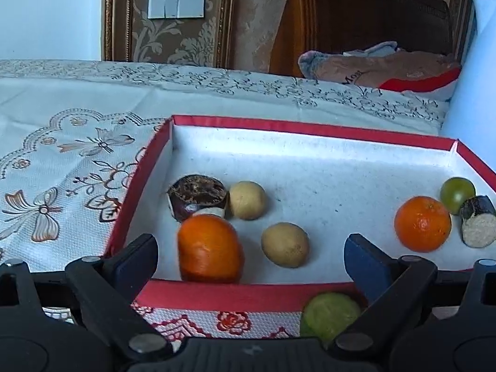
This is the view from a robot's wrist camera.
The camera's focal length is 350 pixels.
Input: The red-rimmed white tray at (337, 182) would fall on which page of a book spread, left or right, if the image is printed as-is?
Output: right
Input: Would a person facing the camera need to reach to their left to get the red-rimmed white tray at (337, 182)?
Output: yes
